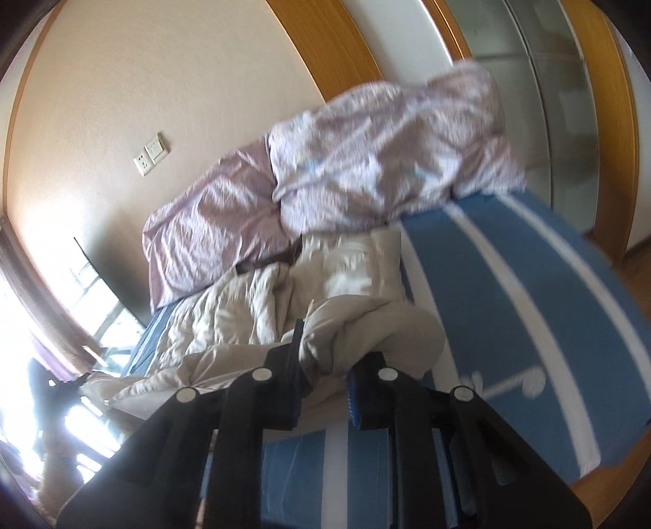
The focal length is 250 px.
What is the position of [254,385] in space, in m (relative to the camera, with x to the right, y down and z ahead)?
(-0.022, 0.038, 0.071)

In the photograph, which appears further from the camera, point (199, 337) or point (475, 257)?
point (199, 337)

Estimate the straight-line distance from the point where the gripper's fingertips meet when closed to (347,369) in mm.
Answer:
42

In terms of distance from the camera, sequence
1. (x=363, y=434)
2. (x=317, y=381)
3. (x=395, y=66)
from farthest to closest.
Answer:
(x=395, y=66) > (x=363, y=434) > (x=317, y=381)

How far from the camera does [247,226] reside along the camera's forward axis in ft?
1.91

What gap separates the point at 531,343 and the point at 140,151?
1.10 m

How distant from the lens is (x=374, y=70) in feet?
1.50

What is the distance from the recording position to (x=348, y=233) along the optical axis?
53.2cm

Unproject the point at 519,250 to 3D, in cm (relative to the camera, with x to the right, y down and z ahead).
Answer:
(30.3, -2.2, 30.1)

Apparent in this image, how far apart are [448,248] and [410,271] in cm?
8.1

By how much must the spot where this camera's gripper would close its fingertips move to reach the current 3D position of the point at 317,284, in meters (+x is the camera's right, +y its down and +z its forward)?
(-0.012, -0.006, 0.252)

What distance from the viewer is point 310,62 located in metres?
0.46

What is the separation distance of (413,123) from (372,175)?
5.64 inches

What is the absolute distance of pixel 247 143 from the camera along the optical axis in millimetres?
621

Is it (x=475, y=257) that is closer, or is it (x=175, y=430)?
(x=175, y=430)

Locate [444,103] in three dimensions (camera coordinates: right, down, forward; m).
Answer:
(0.251, -0.338, 0.396)

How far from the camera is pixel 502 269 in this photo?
29.6 centimetres

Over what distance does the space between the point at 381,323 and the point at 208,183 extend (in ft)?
2.16

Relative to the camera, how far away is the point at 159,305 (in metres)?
0.74

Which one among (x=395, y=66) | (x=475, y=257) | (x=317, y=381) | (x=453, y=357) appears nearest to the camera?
(x=317, y=381)

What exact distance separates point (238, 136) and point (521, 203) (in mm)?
721

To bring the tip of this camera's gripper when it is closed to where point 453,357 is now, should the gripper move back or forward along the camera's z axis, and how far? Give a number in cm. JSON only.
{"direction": "forward", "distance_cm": 11.3}

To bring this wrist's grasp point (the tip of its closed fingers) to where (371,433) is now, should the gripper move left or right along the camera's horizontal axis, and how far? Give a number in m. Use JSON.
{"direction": "right", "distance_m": 0.048}

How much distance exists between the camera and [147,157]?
2.116 ft

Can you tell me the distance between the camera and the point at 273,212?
0.61 metres

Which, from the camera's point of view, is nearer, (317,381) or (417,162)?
(317,381)

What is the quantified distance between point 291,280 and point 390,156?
11.86 inches
